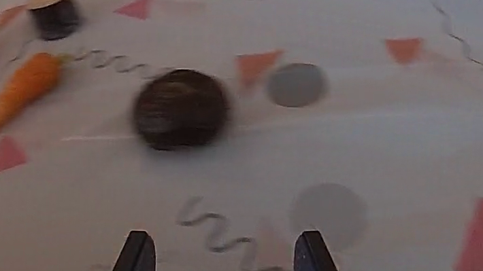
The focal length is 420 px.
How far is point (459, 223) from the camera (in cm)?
15.0
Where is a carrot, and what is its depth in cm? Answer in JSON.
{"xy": [24, 89], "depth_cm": 20.7}
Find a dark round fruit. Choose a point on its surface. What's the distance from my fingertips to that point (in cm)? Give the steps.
Where the fingertips would meet: pixel (226, 244), depth ≈ 12.9 cm
Dark round fruit: pixel (182, 109), depth ≈ 17.6 cm
Ahead = object depth - fingertip depth = 17.6 - 12.9 = 4.7 cm
Right of the fingertips ≈ -1.8 cm
Down from the fingertips ≈ -4.5 cm
Straight-line distance = sqrt(ahead^2 + right^2 + down^2) = sqrt(4.7^2 + (-1.8)^2 + (-4.5)^2) = 6.8 cm
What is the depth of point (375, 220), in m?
0.157
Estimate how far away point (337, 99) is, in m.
0.197
